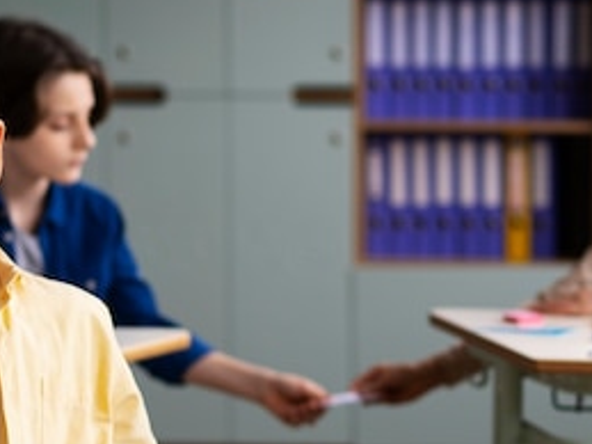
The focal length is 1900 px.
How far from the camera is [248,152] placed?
5.46 meters

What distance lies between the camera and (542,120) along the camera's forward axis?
545 centimetres

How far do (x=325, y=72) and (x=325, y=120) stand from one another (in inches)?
5.3

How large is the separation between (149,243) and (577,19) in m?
1.39

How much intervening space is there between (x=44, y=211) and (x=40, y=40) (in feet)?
1.02

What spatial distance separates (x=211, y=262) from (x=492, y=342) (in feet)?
8.44

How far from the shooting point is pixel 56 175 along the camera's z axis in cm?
343

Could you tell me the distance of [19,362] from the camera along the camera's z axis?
1994mm

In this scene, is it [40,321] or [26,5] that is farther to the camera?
[26,5]

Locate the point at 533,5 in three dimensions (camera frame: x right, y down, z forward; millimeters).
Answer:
(679, -617, 5433)

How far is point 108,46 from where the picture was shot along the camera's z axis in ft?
18.0

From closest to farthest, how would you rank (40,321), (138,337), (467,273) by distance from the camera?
(40,321) → (138,337) → (467,273)

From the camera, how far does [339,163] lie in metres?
5.43

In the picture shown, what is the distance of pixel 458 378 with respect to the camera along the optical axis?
3291 mm

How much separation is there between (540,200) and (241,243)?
874mm

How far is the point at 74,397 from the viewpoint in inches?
79.8

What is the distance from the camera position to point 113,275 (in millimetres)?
3514

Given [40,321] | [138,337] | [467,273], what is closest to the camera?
[40,321]

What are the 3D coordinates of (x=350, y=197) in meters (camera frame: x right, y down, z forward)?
(0.16, -0.07, 5.43)

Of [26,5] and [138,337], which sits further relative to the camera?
[26,5]

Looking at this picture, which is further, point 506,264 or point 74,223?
point 506,264

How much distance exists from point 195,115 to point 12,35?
2.01 m

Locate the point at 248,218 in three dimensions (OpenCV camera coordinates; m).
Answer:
(-0.14, -0.01, 5.48)
